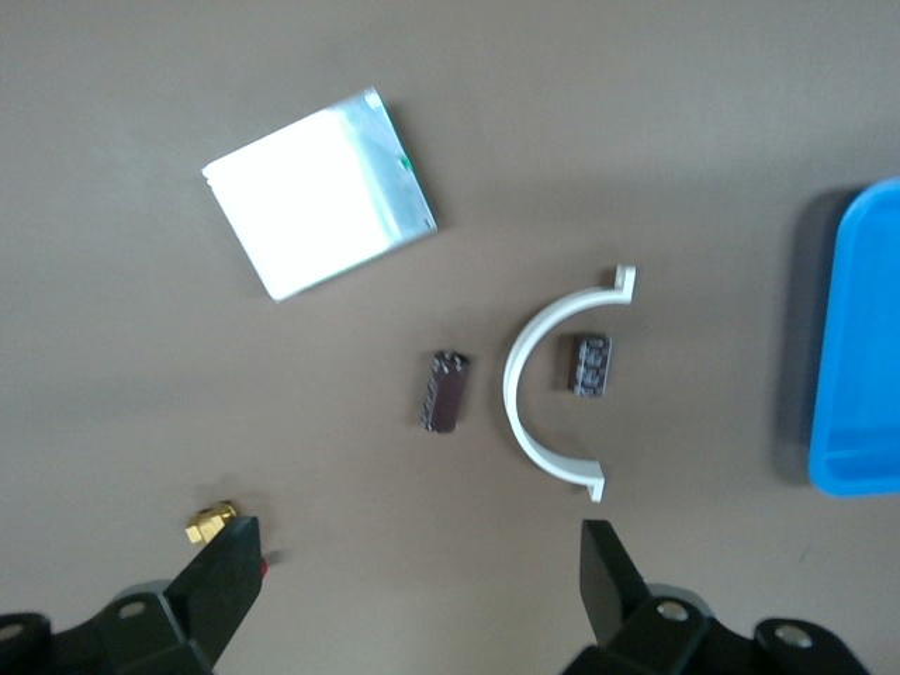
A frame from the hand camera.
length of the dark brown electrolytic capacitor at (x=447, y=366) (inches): 2.6
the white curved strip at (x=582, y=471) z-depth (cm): 46.2
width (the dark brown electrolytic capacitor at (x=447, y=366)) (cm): 2.7
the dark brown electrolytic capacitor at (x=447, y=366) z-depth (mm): 425
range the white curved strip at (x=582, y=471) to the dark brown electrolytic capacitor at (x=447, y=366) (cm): 15.0
